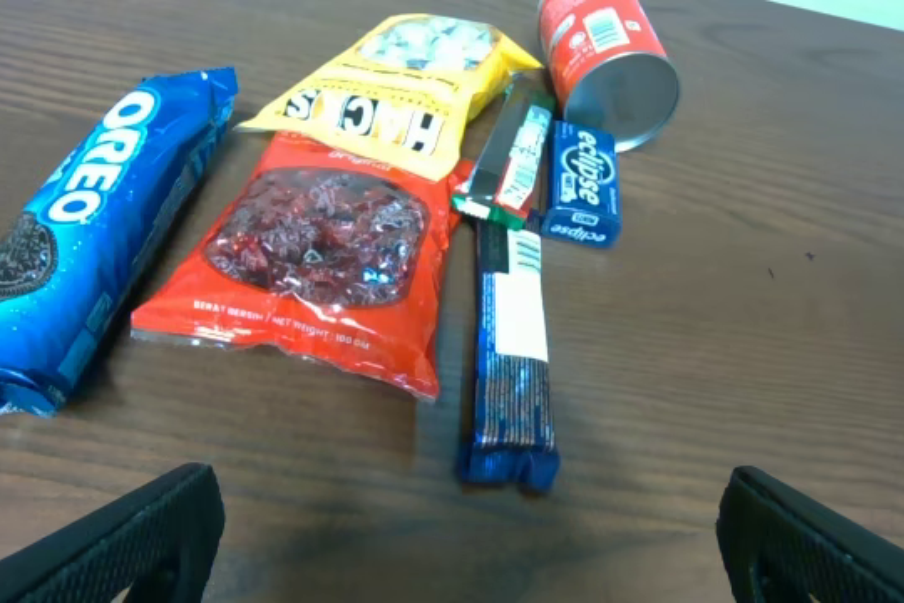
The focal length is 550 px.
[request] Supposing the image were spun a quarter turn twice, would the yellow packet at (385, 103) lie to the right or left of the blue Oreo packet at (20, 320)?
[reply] Left
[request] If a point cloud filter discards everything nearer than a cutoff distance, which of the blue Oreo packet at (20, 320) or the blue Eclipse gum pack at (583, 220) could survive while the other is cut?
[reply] The blue Eclipse gum pack
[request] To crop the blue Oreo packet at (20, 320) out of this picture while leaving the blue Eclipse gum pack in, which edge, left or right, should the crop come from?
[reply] Left
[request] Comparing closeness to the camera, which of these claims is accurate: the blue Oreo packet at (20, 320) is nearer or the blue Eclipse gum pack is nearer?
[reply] The blue Oreo packet is nearer
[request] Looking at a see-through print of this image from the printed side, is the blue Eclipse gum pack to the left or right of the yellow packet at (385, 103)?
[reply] Right
